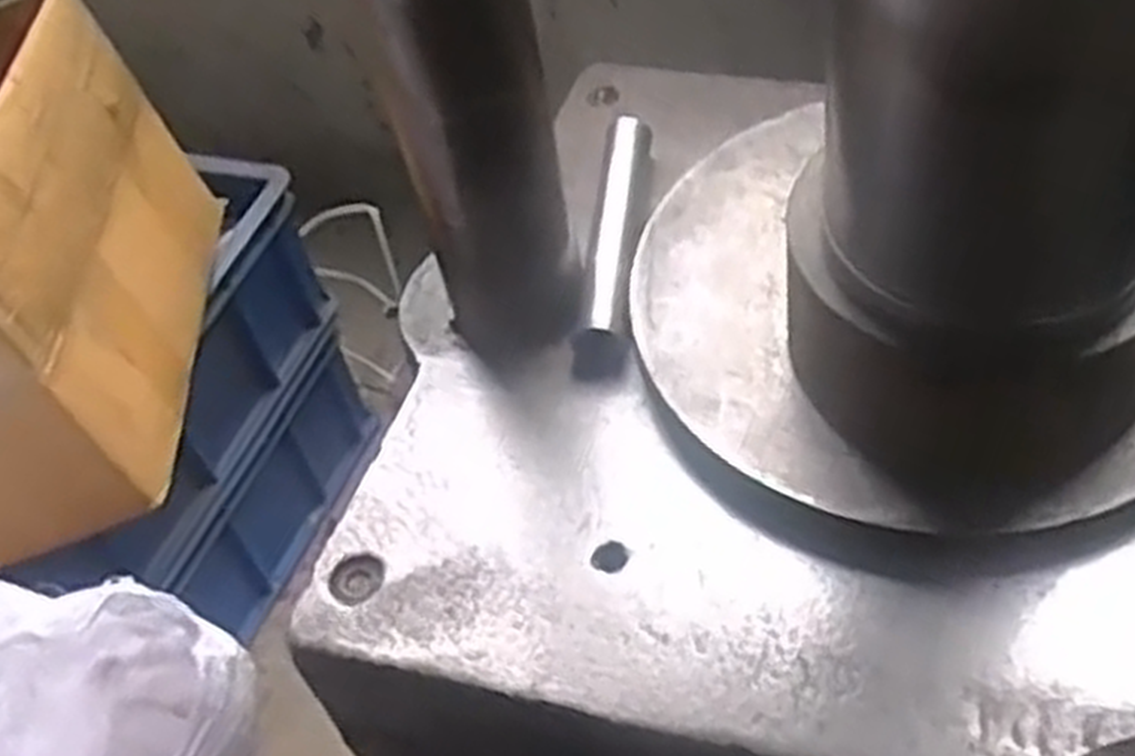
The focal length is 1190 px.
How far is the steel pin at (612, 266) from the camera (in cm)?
58.3
